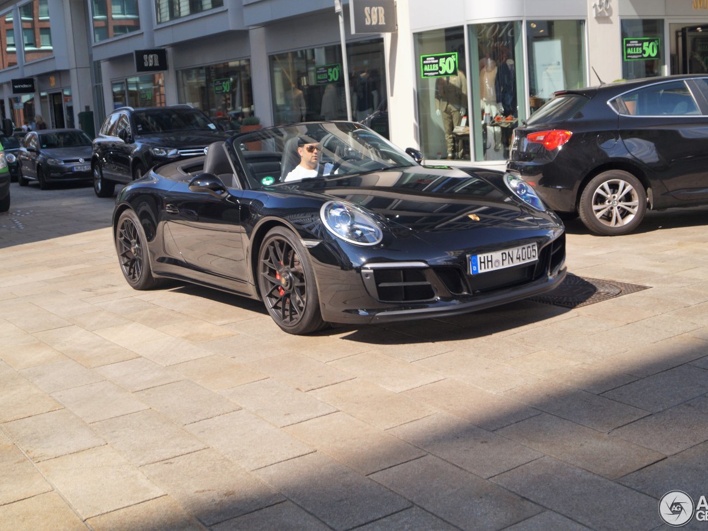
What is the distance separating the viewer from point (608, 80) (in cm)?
1758

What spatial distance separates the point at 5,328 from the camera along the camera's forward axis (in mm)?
6817

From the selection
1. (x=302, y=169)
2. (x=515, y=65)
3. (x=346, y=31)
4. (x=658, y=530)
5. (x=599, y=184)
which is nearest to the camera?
(x=658, y=530)

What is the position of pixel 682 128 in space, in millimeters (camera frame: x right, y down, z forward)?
(3275, -1366, 8947)

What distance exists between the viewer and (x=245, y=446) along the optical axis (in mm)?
3991

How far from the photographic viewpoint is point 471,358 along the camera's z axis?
16.7 feet

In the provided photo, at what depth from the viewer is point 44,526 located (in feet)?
10.9

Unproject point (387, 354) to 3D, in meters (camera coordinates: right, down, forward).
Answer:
(0.20, 0.53, 5.34)

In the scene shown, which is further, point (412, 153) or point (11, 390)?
point (412, 153)

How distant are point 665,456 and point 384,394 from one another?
58.6 inches

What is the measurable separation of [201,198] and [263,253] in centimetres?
101

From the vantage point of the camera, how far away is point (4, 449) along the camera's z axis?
165 inches

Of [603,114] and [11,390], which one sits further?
[603,114]

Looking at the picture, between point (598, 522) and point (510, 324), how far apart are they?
2805mm

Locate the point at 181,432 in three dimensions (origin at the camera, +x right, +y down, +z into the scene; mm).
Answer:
(-819, 790, 4240)

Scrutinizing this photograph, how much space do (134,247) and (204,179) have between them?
190cm

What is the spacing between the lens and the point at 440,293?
17.2ft

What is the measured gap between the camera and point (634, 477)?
3.37 m

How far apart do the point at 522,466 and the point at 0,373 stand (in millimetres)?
3481

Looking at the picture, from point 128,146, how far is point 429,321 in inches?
456

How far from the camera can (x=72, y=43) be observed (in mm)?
38123

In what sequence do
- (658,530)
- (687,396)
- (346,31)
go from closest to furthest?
(658,530), (687,396), (346,31)

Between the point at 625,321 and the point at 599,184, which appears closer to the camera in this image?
the point at 625,321
